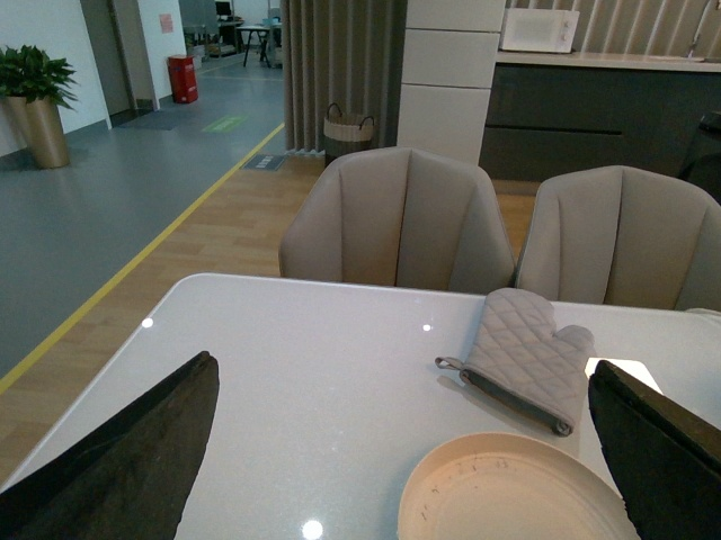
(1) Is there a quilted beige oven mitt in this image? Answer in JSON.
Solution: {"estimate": true}
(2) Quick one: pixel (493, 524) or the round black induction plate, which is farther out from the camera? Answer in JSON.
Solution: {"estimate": null}
